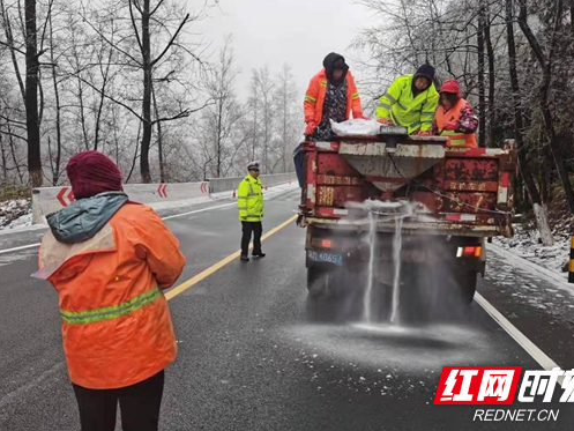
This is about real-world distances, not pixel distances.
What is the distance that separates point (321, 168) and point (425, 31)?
9.99m

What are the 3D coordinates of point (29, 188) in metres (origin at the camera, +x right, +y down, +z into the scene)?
(-9.58, -0.99, 17.70)

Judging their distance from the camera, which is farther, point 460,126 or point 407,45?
point 407,45

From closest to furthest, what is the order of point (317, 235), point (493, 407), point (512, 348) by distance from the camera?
1. point (493, 407)
2. point (512, 348)
3. point (317, 235)

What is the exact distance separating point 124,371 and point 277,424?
1341 mm

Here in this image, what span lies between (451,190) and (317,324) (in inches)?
81.4

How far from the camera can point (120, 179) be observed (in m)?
2.21

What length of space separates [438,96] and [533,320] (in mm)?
3013

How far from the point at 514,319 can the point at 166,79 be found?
785 inches

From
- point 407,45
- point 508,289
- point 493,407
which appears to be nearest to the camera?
point 493,407

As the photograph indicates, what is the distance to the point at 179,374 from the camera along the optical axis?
12.2 ft

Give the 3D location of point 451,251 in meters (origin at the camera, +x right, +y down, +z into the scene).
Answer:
(1.84, 0.40, 5.31)

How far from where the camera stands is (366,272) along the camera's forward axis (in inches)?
216

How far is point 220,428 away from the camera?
9.75ft

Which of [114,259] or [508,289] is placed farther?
[508,289]

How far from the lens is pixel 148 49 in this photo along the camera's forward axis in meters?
22.7

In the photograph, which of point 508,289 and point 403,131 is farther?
point 508,289

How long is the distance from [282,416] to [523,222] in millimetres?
13219

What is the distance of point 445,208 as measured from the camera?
521 cm

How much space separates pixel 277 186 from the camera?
4237 cm

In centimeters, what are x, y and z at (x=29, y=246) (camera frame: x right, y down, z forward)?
(-525, 64, 969)

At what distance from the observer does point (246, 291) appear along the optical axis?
6341 millimetres

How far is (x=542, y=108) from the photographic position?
9.46m
